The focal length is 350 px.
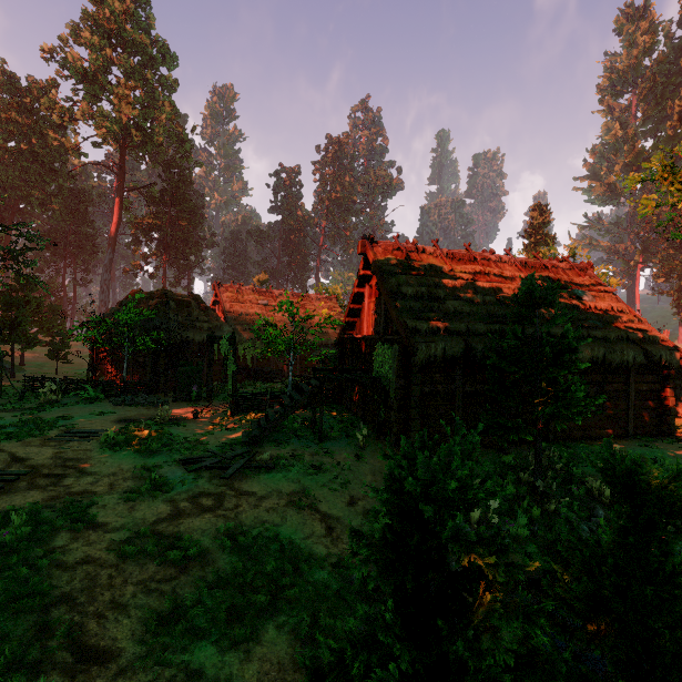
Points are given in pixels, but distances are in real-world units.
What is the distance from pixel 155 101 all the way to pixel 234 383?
182ft

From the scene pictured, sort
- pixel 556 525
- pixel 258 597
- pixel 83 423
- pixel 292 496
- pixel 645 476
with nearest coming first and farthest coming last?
pixel 645 476
pixel 258 597
pixel 292 496
pixel 556 525
pixel 83 423

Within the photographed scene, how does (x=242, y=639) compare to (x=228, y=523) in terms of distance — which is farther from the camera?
(x=228, y=523)

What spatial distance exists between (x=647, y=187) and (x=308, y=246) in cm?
6291

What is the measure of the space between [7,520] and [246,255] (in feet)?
222

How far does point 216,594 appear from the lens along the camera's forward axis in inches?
221

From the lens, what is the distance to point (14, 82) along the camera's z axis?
50121mm

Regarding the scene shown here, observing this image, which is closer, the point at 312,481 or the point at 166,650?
the point at 166,650

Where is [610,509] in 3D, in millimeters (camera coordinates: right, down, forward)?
(7547, 4699, 9918)

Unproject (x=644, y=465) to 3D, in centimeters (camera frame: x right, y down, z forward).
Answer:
(251, 102, 292)

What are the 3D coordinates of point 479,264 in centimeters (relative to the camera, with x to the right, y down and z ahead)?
(622, -345, 1577)

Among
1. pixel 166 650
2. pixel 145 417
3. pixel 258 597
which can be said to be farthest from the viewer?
pixel 145 417

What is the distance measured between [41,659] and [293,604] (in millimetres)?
3113

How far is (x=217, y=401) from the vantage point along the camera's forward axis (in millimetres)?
19257

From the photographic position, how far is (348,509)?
866cm

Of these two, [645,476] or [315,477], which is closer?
[645,476]

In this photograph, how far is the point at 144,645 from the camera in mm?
4623

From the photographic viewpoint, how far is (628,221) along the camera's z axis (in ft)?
236

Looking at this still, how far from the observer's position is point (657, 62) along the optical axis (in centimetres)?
6494

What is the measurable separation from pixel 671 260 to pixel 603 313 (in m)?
64.9

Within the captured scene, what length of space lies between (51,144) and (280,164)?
119ft

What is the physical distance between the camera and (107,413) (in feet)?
51.0

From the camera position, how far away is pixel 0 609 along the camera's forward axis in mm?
4860
